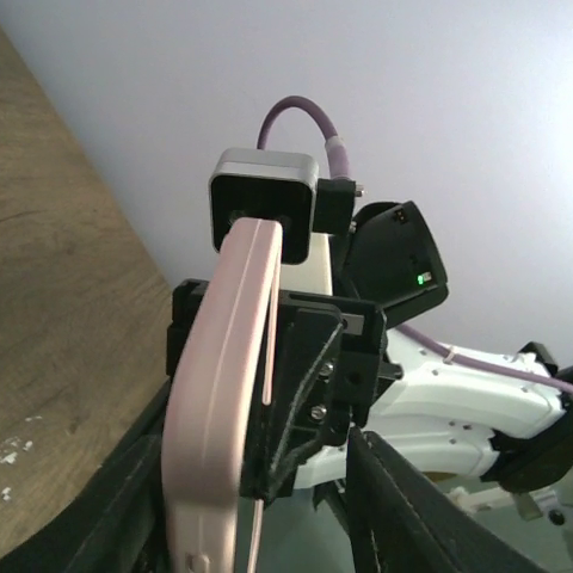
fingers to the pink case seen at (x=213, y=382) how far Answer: I'd put it at 1.3 inches.
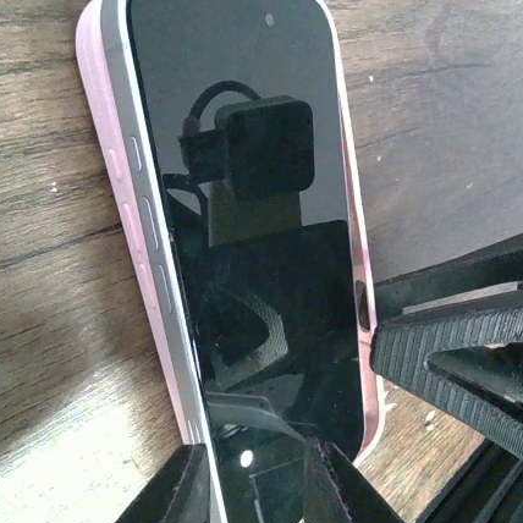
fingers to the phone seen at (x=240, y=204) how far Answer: I'd put it at 2.4 inches.
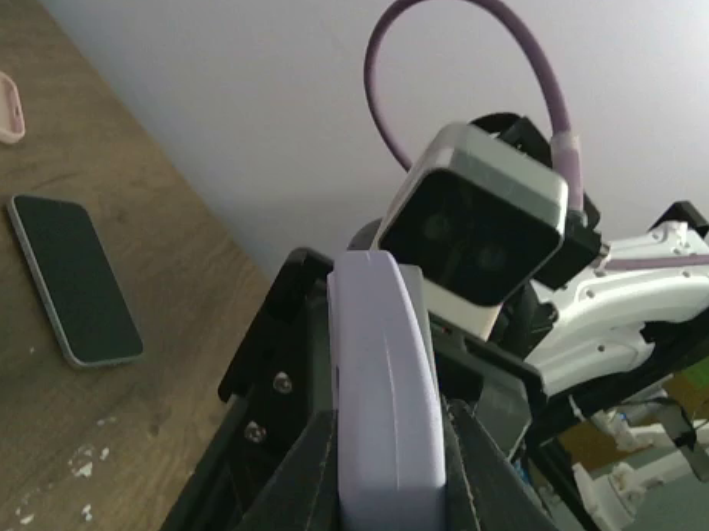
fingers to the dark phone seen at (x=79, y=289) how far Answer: I'd put it at 16.9 inches.
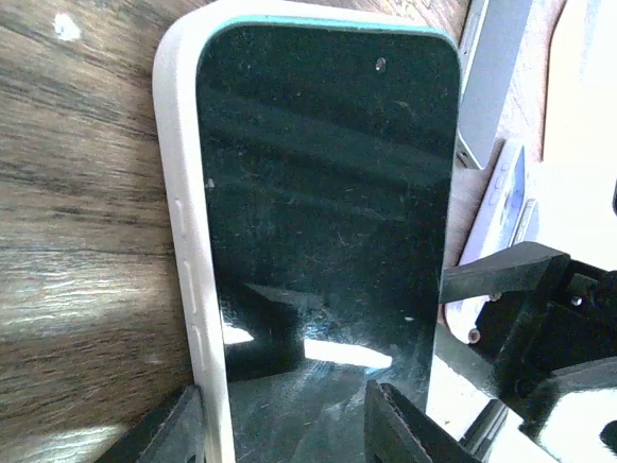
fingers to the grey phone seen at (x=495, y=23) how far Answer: I'd put it at 8.3 inches.
